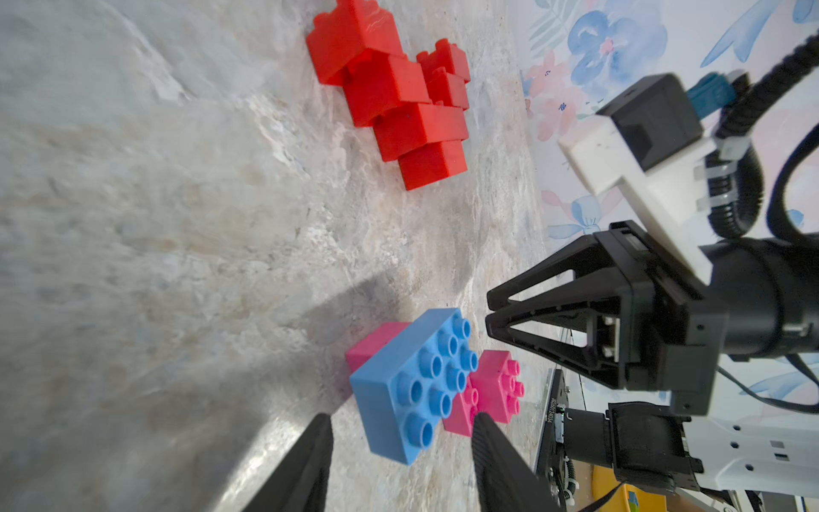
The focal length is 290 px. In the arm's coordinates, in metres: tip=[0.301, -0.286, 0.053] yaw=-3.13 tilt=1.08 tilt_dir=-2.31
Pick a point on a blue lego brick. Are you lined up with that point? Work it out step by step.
Blue lego brick: at (413, 386)
Going straight down, the gripper lands at: (404, 422)
Offset right in the picture ≈ 0.004 m
Offset up in the picture ≈ 0.010 m
Picture right, in the arm's axes = (cos(yaw), sin(yaw)) = (cos(-3.13), sin(-3.13)) = (-1.000, -0.012)
Picture up, in the arm's axes = (-sin(yaw), cos(yaw)) = (0.012, -1.000)
Move = offset right × picture right + offset up × picture up = 0.004 × (-1.000, -0.012) + 0.010 × (0.012, -1.000) = (-0.004, -0.010) m
Goal = tip + move = (0.301, -0.286) + (-0.004, -0.010) = (0.297, -0.296) m
Length of the move = √((-0.004)² + (-0.010)²) = 0.011 m
Lined up (within 0.02 m)? 0.011 < 0.02, so yes
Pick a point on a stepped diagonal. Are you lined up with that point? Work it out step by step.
Stepped diagonal: at (398, 102)
Going straight down, the gripper lands at: (404, 422)
Offset right in the picture ≈ 0.007 m, ignoring height (the point only appears left of the landing spot because of the viewpoint)
Offset up in the picture ≈ 0.125 m
Picture right, in the arm's axes = (cos(yaw), sin(yaw)) = (cos(-3.13), sin(-3.13)) = (-1.000, -0.012)
Picture up, in the arm's axes = (-sin(yaw), cos(yaw)) = (0.012, -1.000)
Move = offset right × picture right + offset up × picture up = 0.007 × (-1.000, -0.012) + 0.125 × (0.012, -1.000) = (-0.005, -0.125) m
Goal = tip + move = (0.301, -0.286) + (-0.005, -0.125) = (0.296, -0.411) m
Length of the move = √((-0.005)² + (-0.125)²) = 0.125 m
Lined up (within 0.02 m)? 0.125 ≥ 0.02, so no
